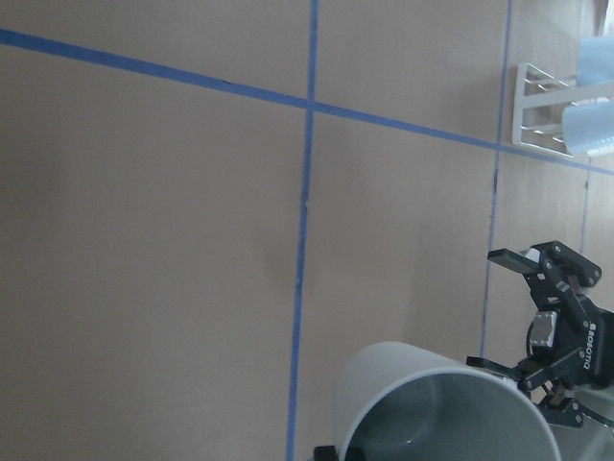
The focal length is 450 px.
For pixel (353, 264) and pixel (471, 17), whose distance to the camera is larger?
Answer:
Pixel (471, 17)
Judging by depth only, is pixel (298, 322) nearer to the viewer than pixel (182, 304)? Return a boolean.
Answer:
False
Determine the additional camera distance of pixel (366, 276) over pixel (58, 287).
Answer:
Approx. 22.4 cm
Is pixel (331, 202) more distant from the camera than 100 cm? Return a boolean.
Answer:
False
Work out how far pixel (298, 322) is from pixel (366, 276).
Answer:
Approx. 11.4 cm
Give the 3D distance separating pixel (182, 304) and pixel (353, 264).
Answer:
Approx. 21.7 cm
